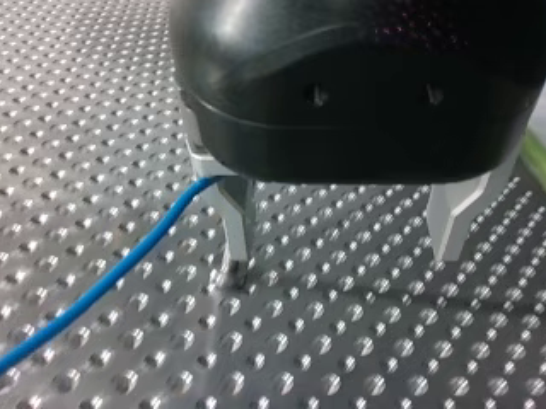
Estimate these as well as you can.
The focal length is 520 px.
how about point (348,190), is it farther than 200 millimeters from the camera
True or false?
True.
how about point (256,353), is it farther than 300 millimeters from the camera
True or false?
False.
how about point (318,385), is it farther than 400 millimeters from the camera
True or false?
False.
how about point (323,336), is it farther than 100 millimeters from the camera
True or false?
True.
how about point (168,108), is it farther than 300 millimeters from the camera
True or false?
True.
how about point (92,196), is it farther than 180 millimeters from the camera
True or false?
True.
